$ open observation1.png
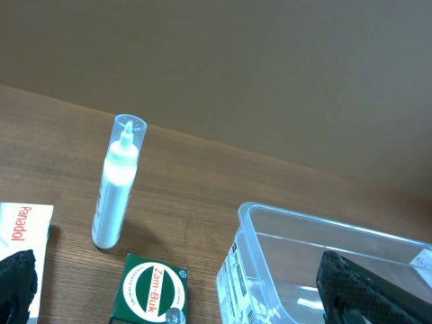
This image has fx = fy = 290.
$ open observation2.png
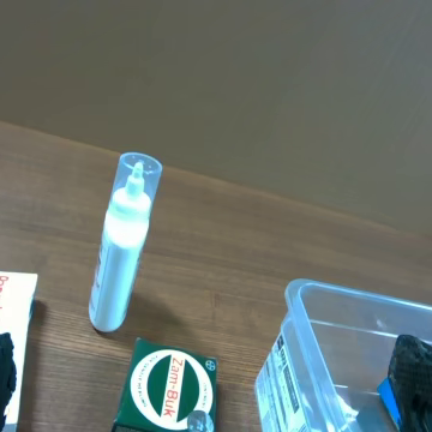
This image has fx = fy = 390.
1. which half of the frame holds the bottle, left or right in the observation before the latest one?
left
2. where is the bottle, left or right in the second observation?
left
